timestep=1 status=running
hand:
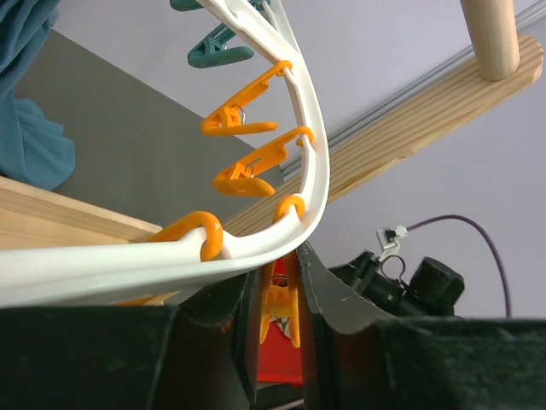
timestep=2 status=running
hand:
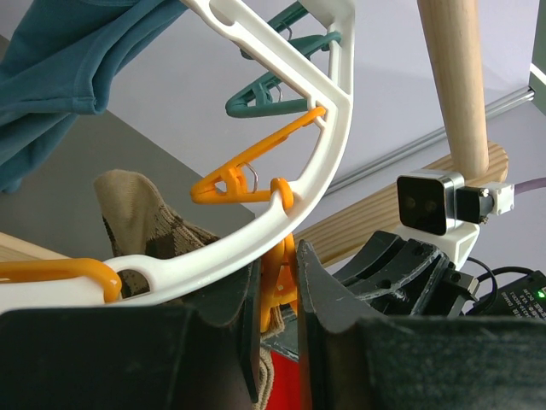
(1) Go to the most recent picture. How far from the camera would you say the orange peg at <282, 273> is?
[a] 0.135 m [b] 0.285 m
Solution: a
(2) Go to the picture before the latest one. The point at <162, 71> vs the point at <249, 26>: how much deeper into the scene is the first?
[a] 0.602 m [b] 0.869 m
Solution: a
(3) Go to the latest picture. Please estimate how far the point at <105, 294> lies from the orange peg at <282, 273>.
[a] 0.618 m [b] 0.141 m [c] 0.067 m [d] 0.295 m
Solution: c
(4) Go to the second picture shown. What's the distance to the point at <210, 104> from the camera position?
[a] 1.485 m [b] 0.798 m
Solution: b
